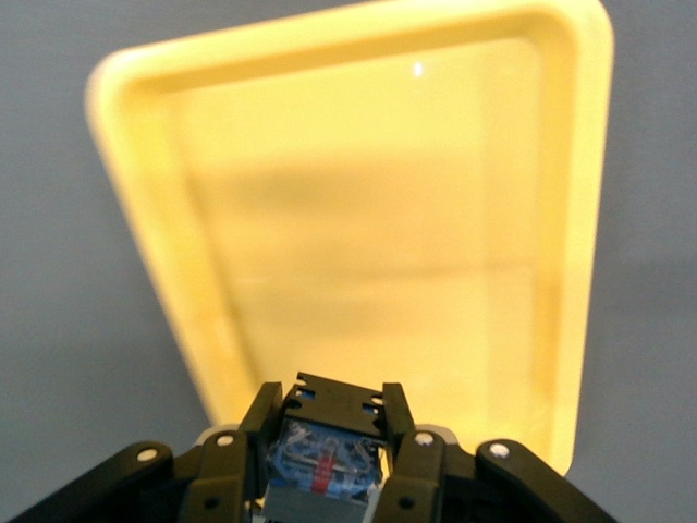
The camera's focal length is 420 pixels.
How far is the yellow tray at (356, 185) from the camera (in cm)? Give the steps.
Real size ≈ 27.1 cm
Edges: (117, 191), (593, 237)
Size in the image = √((593 − 117)² + (237 − 191)²) = 478 px
Depth = focal length × real size ÷ size in the image = 420 × 27.1 ÷ 478 = 23.8 cm
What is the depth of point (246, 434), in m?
0.122
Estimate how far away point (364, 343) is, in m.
0.309
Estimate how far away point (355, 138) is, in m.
0.244
